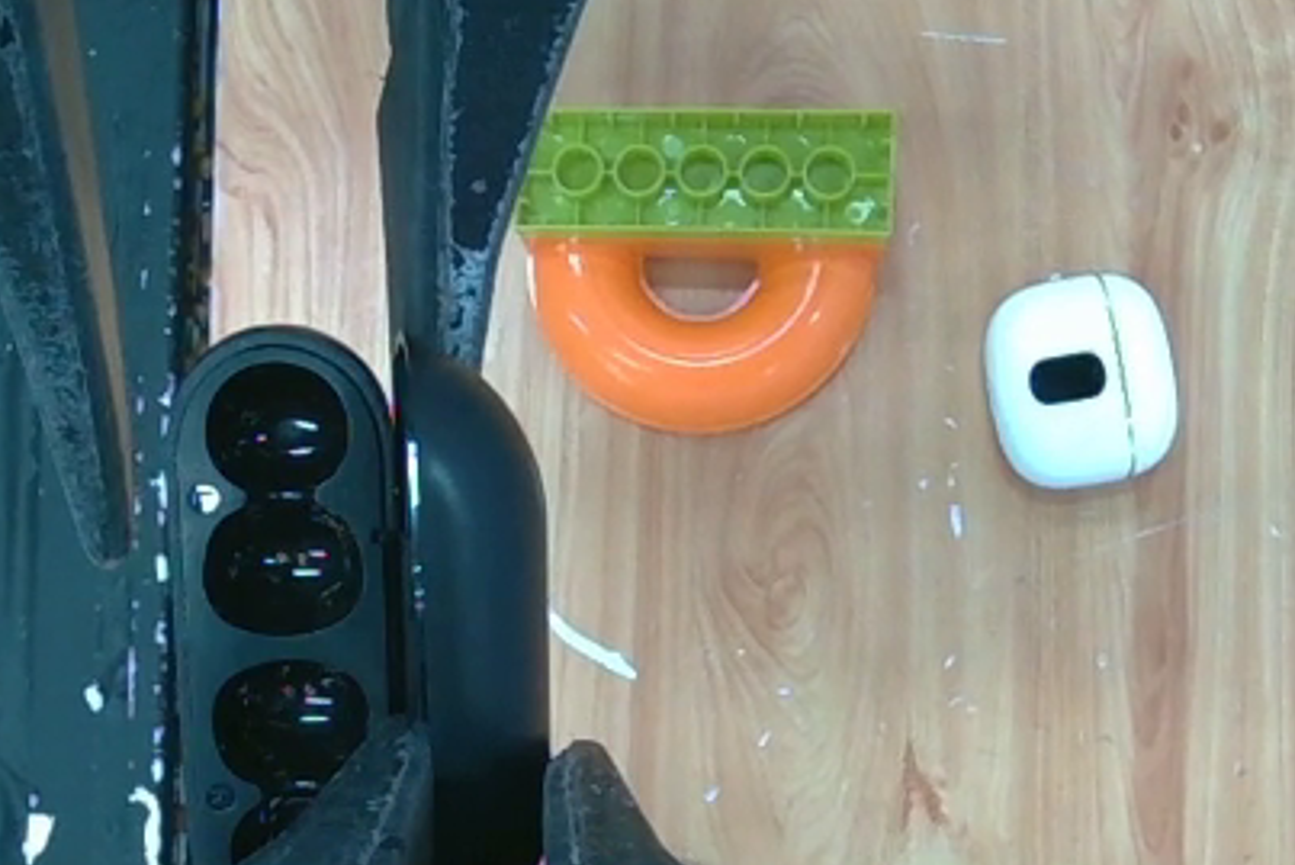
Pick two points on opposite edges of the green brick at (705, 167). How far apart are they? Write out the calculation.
Actual size ≈ 3.2 cm
Opposite edges: (705, 110), (705, 236)
Apparent size = 236 − 110 = 126 px
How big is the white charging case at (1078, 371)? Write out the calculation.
Actual size ≈ 5.4 cm
Opposite edges: (1061, 277), (1099, 482)
Apparent size = √((1099 − 1061)² + (482 − 277)²) = 208 px
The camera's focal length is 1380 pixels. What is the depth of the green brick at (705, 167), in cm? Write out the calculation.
Depth = focal length × actual size / apparent size = 1380 × 3.2 / 126 = 35.0 cm
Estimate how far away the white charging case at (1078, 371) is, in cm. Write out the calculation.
Depth = focal length × actual size / apparent size = 1380 × 5.4 / 208 = 35.8 cm
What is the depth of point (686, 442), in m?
0.385
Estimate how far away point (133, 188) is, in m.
0.403
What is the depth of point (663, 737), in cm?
38.5
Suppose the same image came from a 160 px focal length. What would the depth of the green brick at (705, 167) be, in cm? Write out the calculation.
Depth = focal length × actual size / apparent size = 160 × 3.2 / 126 = 4.1 cm
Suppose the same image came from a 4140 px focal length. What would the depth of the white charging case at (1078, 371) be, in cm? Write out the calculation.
Depth = focal length × actual size / apparent size = 4140 × 5.4 / 208 = 107.5 cm
